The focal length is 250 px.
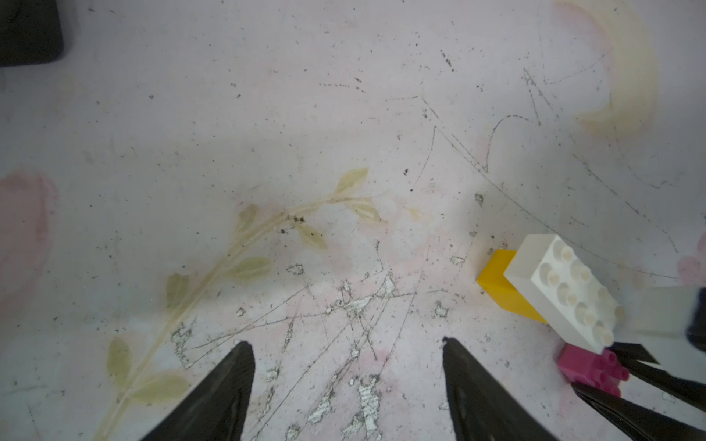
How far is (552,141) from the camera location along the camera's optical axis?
0.222 meters

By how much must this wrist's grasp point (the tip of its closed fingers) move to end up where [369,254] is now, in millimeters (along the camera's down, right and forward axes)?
(-24, 15, 82)

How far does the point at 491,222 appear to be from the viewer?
202 millimetres

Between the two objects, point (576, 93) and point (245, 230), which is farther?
point (576, 93)

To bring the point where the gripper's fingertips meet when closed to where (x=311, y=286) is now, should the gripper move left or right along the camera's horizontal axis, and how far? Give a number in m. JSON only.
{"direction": "left", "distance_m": 0.025}

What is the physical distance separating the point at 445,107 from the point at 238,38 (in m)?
0.159

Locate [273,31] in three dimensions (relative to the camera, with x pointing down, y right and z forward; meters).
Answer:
(-0.121, -0.053, 0.174)

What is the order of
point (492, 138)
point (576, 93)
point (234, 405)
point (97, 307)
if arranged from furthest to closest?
point (576, 93) > point (492, 138) > point (97, 307) > point (234, 405)

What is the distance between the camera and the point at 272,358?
6.21 inches

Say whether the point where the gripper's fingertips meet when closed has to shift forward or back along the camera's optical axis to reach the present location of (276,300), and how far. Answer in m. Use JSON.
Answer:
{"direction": "forward", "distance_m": 0.066}

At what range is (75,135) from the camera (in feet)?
0.471

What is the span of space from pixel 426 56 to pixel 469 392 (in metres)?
0.213

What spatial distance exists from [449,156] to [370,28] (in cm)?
11.1

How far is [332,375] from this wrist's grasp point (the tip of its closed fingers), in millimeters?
86

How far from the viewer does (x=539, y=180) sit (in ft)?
0.709

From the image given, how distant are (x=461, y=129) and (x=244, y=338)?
0.704 ft

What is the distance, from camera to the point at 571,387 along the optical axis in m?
0.195

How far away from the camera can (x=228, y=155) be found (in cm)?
16.1

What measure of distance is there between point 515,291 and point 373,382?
111 mm

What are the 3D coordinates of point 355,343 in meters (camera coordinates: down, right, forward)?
(0.083, 0.005, 0.170)

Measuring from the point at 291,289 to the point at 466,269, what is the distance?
0.134 meters

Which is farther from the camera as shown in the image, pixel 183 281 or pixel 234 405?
pixel 183 281

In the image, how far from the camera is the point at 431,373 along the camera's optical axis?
18.0 cm

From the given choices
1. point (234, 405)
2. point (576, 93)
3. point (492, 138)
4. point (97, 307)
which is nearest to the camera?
point (234, 405)

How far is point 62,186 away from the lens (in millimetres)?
140

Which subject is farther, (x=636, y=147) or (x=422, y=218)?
(x=636, y=147)

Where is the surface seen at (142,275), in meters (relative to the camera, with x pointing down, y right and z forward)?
(0.033, -0.121, 0.146)
